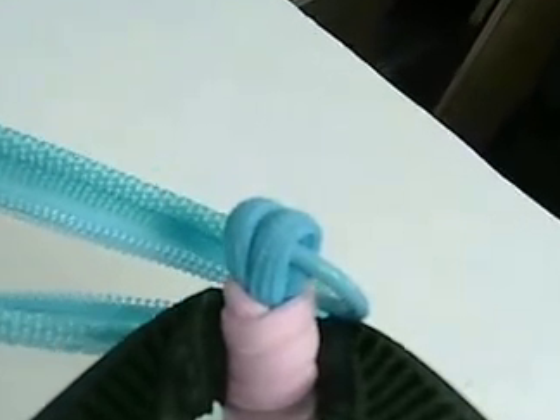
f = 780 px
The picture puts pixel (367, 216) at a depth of 41.6 cm.
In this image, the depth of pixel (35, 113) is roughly 39.4 cm.
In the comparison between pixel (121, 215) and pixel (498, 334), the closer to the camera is pixel (121, 215).
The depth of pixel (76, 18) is 44.1 cm.
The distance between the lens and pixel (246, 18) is 48.1 cm.
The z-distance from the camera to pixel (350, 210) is 41.4 cm.
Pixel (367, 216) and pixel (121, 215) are 26.8 cm apart.
